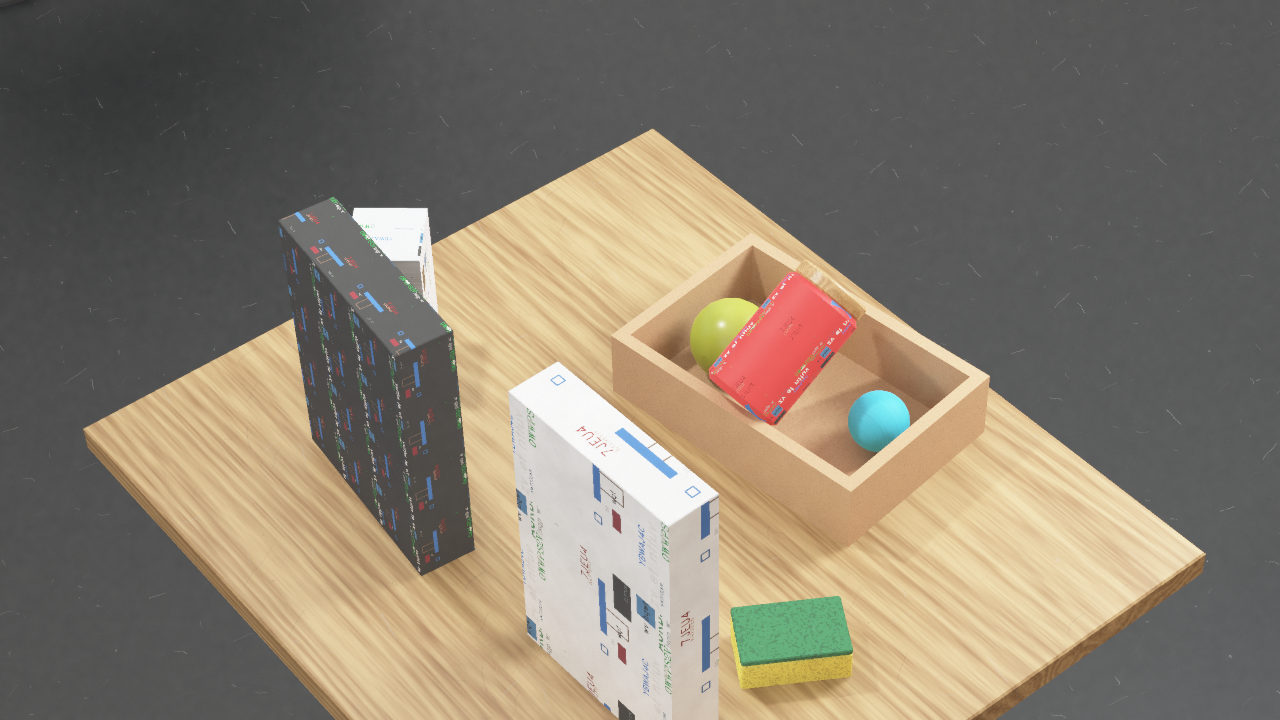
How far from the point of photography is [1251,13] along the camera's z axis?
4.023 m

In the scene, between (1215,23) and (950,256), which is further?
(1215,23)

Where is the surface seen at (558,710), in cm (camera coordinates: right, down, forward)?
(-7.1, 30.4, 223.2)

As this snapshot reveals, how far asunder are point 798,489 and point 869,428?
0.095m

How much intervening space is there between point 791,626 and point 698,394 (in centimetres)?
26.6

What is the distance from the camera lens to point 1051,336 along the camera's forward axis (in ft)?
11.525

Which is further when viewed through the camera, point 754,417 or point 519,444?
point 754,417

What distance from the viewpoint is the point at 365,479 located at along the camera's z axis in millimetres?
2372

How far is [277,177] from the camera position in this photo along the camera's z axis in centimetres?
378.8

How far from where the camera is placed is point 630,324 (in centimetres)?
246.9

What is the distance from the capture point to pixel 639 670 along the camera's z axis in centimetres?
214.0

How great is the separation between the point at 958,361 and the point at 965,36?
5.460ft

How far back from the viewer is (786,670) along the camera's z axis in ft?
7.321

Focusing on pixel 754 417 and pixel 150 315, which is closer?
pixel 754 417

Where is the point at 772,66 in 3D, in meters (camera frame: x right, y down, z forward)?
(0.203, -0.450, 3.952)

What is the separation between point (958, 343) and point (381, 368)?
4.815 ft

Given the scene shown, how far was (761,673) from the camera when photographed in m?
2.230
